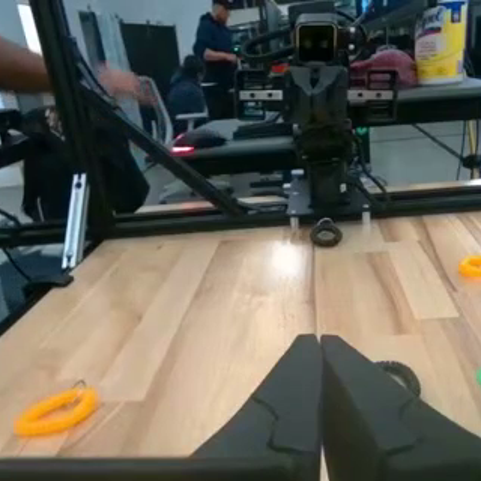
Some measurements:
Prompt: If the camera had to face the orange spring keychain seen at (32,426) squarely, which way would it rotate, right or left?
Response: Left

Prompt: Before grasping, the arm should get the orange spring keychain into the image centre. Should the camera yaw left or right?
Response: Left

